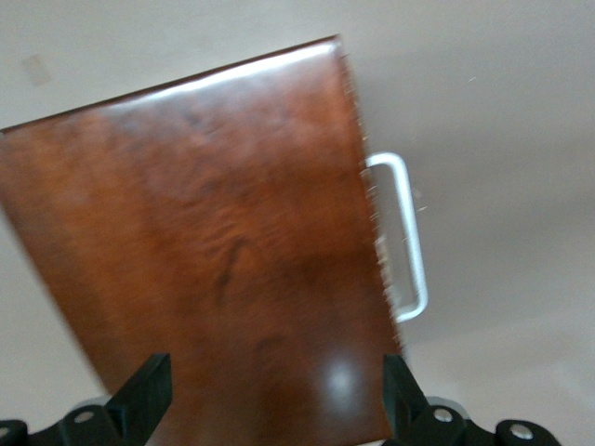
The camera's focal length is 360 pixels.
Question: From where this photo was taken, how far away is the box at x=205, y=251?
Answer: Approximately 26.9 cm.

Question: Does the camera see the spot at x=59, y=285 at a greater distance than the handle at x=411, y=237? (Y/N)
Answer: N.

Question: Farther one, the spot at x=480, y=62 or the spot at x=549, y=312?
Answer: The farther one is the spot at x=549, y=312.

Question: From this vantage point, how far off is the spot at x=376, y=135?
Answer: Its depth is about 44.6 cm.

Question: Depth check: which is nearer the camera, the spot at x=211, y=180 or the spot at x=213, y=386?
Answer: Closer: the spot at x=211, y=180

